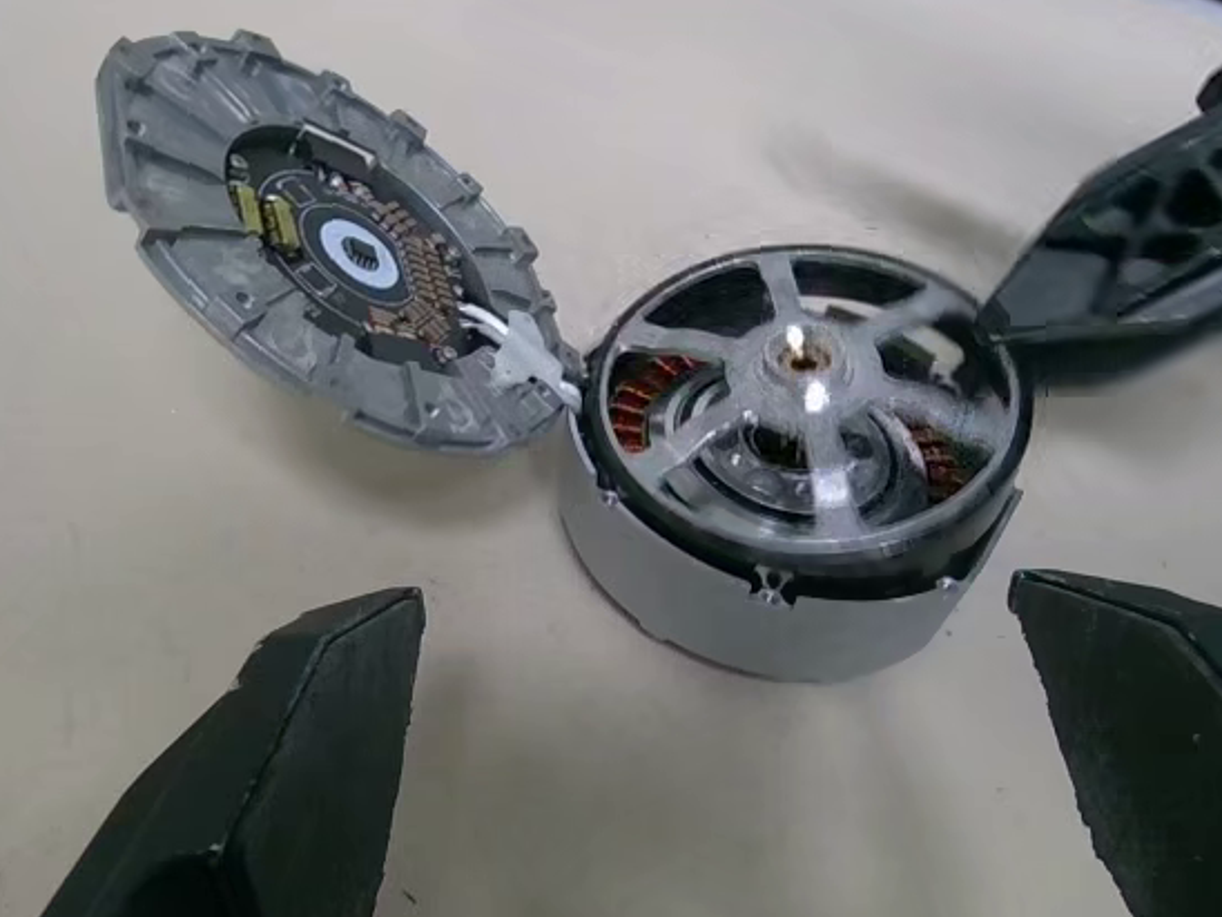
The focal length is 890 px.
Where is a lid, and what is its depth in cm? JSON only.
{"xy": [353, 264], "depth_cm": 14.0}
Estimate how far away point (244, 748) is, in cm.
6.6
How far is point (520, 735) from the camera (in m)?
0.140
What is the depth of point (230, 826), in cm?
5.9
